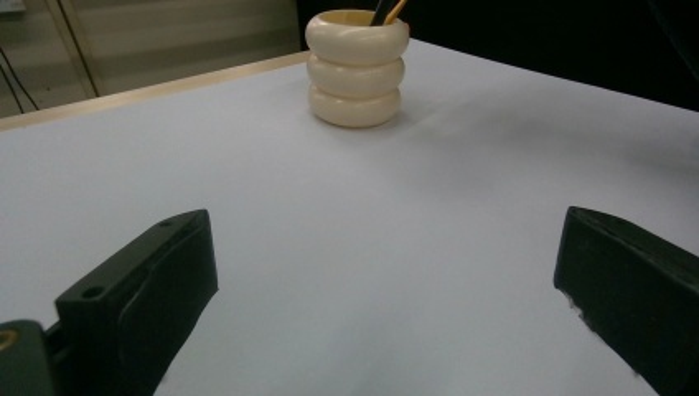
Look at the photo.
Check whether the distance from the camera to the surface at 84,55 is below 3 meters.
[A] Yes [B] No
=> A
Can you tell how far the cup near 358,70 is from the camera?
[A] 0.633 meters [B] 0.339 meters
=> B
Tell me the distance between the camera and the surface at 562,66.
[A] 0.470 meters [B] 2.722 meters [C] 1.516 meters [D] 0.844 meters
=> D
